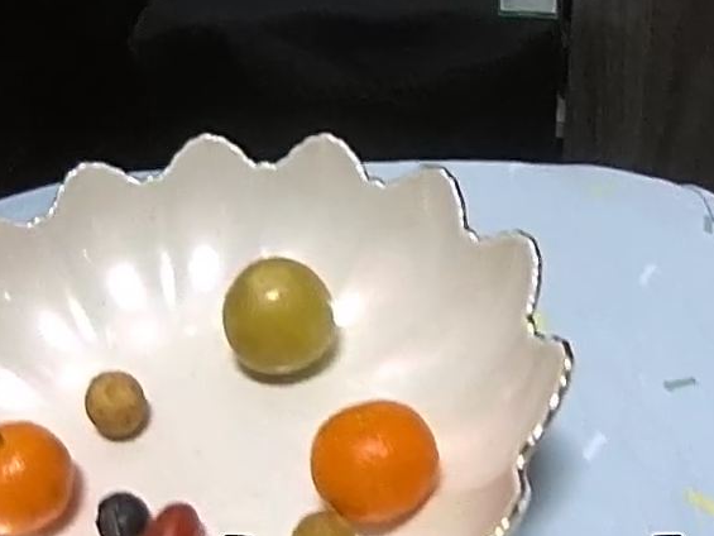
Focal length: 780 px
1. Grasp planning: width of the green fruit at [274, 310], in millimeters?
Width-wise, the green fruit at [274, 310] comes in at 44 millimeters.
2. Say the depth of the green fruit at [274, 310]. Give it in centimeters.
The green fruit at [274, 310] is at a depth of 30.2 centimeters.
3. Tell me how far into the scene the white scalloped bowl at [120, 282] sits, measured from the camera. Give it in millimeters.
The white scalloped bowl at [120, 282] lies at roughly 346 millimeters from the camera.
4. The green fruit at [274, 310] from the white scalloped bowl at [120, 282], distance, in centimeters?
The estimated distance from the white scalloped bowl at [120, 282] to the green fruit at [274, 310] is 10.0 centimeters.
